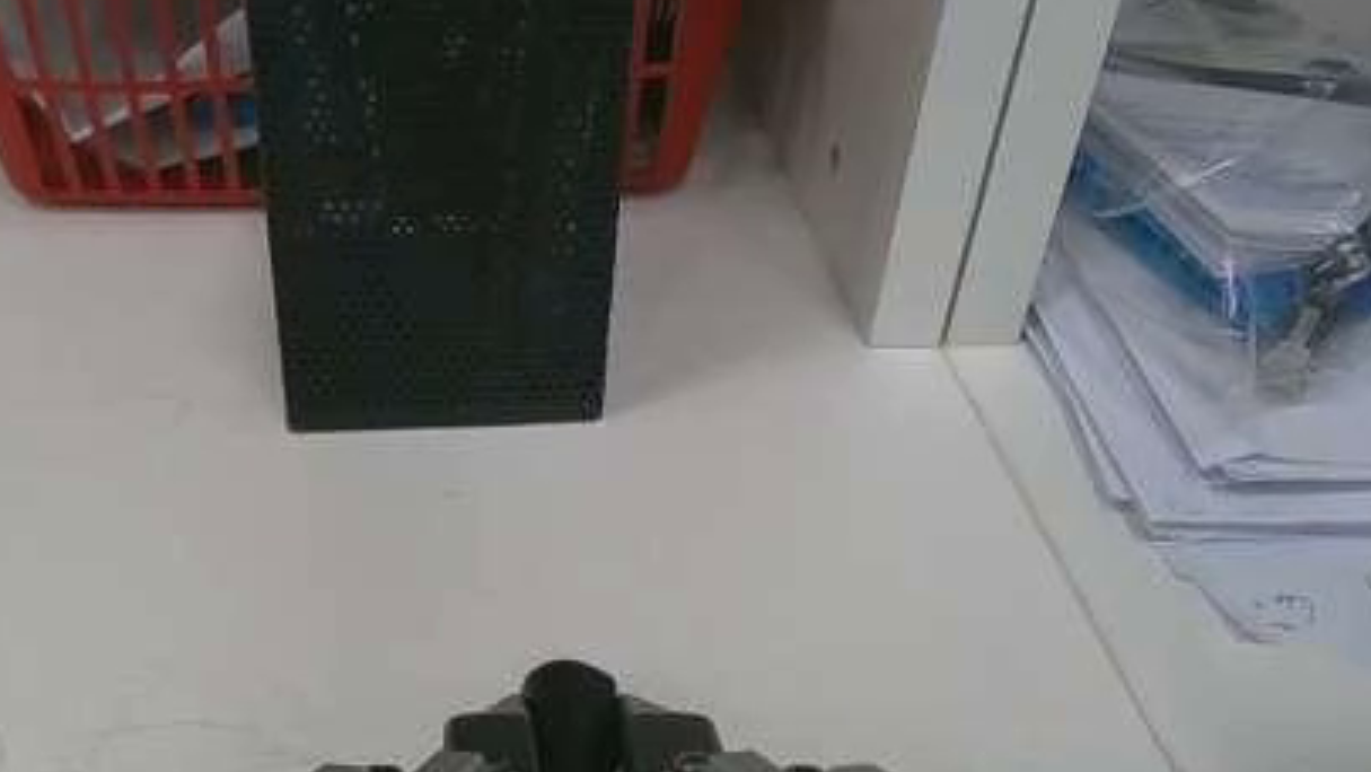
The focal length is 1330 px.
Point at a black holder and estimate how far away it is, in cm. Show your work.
Position in the image: (438, 62)
Opposite edges: (262, 133), (621, 133)
Size in the image = 621 - 262 = 359 px
Real size ≈ 7.0 cm
Depth = focal length × real size / size in the image = 1330 × 7.0 / 359 = 25.9 cm
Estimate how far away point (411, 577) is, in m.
0.264
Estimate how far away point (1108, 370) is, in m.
0.305
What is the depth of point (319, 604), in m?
0.258
